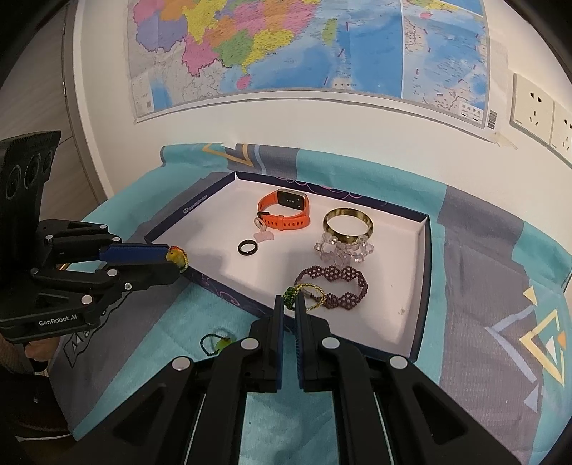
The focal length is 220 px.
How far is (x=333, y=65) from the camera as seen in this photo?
241mm

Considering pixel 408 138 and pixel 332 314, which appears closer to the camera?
pixel 332 314

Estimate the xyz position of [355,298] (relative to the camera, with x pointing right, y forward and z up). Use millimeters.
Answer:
(60, 181, -45)

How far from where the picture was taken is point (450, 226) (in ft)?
0.908

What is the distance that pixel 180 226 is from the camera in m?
0.266

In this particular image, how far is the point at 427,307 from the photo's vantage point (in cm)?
14.3

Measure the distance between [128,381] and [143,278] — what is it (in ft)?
0.372

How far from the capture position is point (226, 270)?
0.223m

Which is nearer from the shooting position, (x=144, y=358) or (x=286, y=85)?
(x=144, y=358)

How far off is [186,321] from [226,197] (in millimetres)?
209

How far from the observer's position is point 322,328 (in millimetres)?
92

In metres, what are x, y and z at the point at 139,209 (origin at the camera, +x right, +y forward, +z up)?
(-0.276, 0.338, 0.072)

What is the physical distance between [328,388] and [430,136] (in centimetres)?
33.7

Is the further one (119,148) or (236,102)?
(119,148)

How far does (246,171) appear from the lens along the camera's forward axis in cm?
43.3

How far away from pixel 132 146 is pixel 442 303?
0.998 meters

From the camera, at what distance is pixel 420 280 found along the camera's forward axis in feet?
0.603

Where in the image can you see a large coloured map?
(286,47)
